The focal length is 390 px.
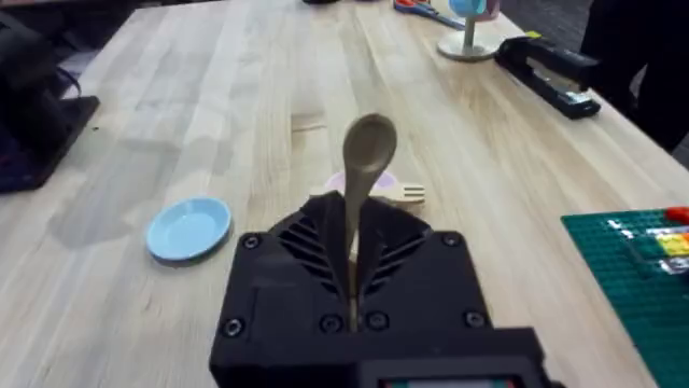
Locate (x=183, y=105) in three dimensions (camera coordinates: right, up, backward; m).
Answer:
(-0.241, 0.121, -0.573)

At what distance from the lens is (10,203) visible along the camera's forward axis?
43.8cm

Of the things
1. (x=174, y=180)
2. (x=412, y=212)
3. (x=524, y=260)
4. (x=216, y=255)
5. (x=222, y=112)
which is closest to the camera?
(x=524, y=260)

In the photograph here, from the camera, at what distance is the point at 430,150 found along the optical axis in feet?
1.49

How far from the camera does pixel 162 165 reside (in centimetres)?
47.0

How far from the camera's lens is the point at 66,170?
1.559 ft

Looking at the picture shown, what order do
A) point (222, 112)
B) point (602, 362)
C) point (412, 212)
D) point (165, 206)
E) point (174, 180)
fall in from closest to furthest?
point (602, 362) → point (412, 212) → point (165, 206) → point (174, 180) → point (222, 112)

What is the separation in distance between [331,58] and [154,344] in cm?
50.4

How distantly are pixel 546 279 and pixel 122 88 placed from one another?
0.65m

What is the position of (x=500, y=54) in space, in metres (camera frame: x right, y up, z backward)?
(0.229, 0.204, -0.598)

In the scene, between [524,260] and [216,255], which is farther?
[216,255]

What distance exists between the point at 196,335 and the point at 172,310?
3.5 cm

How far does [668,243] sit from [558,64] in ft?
0.84

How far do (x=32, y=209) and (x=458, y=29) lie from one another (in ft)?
2.24

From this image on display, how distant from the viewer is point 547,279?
31.7 centimetres

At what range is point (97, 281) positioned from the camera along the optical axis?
349mm

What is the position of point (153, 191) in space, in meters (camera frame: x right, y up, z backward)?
(-0.216, -0.003, -0.435)

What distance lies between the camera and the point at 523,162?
427 millimetres

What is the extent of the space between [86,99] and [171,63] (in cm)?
15.8

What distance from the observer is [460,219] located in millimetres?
372

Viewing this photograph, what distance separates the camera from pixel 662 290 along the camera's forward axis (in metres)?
0.30

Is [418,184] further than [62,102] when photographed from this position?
No

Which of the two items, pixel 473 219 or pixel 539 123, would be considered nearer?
pixel 473 219
